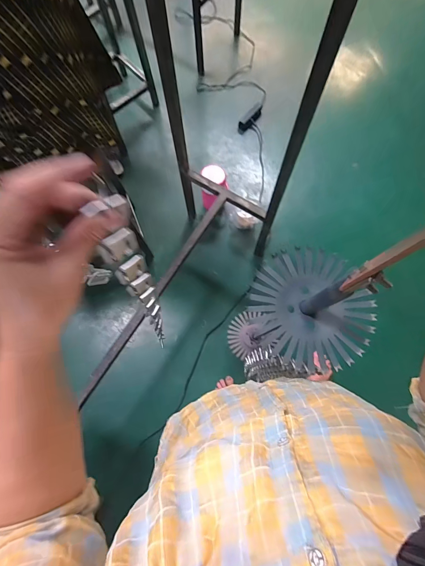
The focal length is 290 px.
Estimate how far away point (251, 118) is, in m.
1.521
